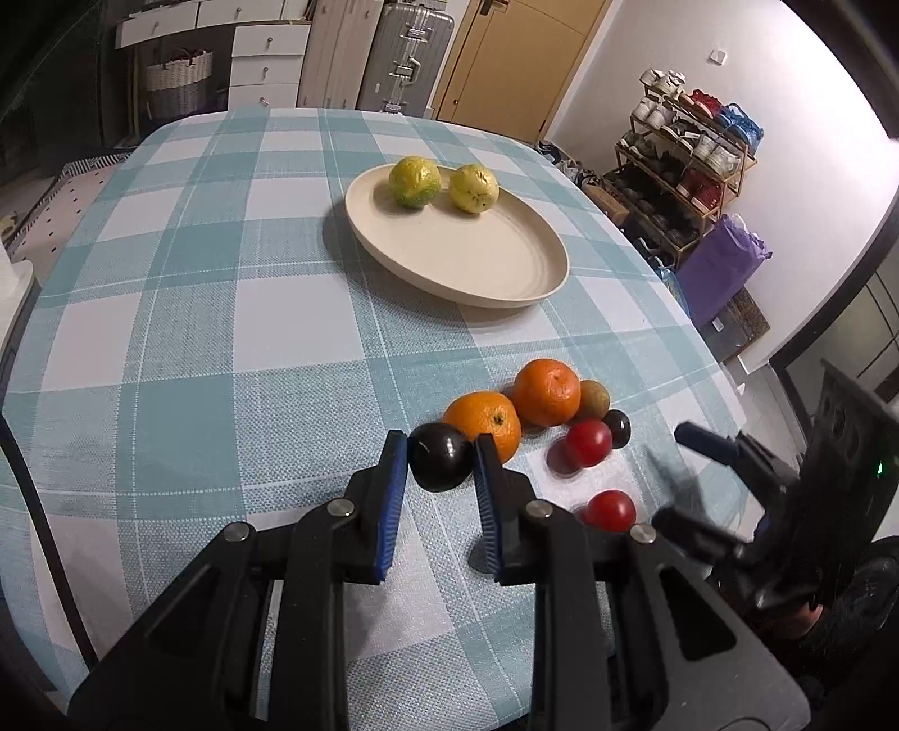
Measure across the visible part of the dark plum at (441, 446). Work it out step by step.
True size ≈ 2.6 cm
Endpoints: (441, 422), (441, 492)
Size in pixels = 492 - 422 = 70 px
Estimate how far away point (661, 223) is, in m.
1.366
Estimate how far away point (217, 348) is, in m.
0.169
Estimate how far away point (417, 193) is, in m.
0.271
